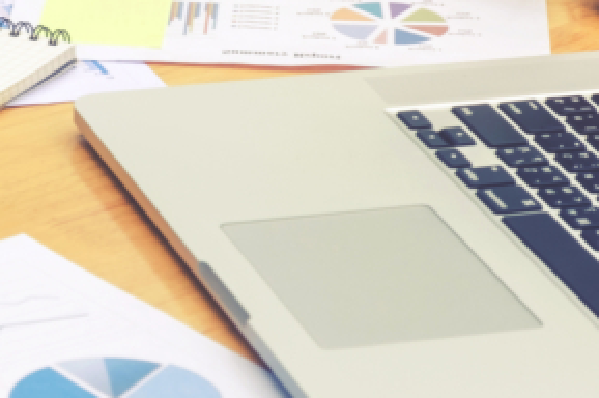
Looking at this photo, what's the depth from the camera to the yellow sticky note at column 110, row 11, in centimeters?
64.9 cm
